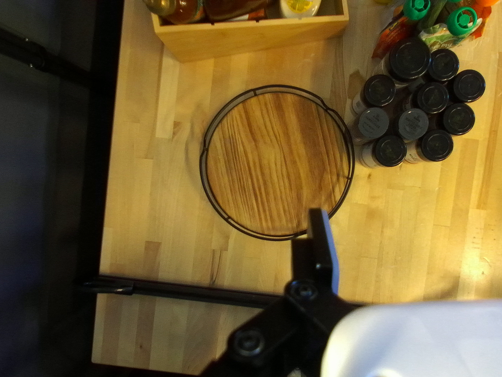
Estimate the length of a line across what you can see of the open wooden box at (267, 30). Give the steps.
Actual size ≈ 27.1 cm
Opposite edges: (161, 40), (347, 23)
Size in the image = sqrt((347 - 161)^2 + (40 - 23)^2) = 187 px
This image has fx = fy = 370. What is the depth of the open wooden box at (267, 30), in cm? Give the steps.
Distance from the camera = focal length * actual size / size in the image = 370 * 27.1 / 187 = 53.6 cm
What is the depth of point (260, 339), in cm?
9.5
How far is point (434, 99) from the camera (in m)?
0.49
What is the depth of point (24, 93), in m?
0.62
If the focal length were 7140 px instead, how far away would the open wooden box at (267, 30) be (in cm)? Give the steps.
Distance from the camera = focal length * actual size / size in the image = 7140 * 27.1 / 187 = 1034.7 cm
